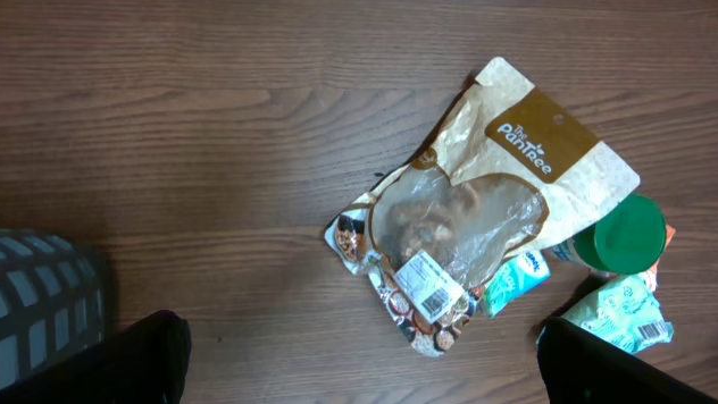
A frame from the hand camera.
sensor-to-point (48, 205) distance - 0.303 m.
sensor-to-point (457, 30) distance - 0.349 m.
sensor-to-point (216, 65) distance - 0.319 m.
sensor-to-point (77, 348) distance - 0.233 m.
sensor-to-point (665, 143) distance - 0.385 m.
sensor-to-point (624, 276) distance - 0.344 m.
